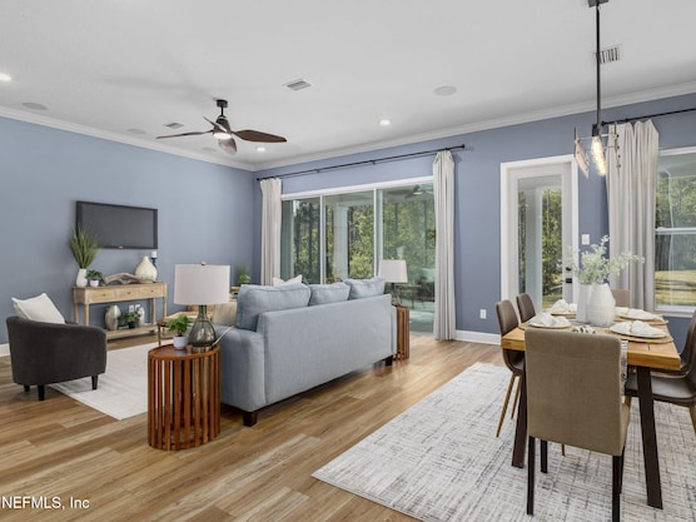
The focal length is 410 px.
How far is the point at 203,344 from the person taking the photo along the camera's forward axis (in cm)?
265

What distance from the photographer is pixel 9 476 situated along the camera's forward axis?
2.21 metres

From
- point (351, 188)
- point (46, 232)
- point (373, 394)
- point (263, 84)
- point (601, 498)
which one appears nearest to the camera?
point (601, 498)

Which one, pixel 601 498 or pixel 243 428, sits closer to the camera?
pixel 601 498

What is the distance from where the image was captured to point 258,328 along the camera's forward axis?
2.88 m

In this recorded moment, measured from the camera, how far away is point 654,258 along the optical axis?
4.29m

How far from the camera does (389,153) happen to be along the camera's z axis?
638cm

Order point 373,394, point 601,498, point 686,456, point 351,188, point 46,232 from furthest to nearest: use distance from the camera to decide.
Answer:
point 351,188, point 46,232, point 373,394, point 686,456, point 601,498

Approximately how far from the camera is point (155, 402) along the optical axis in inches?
99.7

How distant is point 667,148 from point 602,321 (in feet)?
9.53

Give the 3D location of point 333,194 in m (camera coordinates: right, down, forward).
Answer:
(-0.25, -1.14, 7.08)

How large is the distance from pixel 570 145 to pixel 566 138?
10 centimetres

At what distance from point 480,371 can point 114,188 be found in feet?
17.9

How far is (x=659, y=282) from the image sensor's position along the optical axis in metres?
4.38

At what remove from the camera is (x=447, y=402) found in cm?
325

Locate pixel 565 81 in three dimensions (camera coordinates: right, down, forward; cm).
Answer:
(220, -182, 416)

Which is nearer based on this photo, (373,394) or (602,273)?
(602,273)

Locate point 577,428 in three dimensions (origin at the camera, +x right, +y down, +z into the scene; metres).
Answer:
(0.99, 0.72, 1.78)

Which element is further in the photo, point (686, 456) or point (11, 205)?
point (11, 205)

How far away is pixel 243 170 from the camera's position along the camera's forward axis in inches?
311

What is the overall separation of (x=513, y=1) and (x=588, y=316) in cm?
219

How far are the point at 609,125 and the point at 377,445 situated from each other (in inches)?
168

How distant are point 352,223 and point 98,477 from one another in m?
5.21
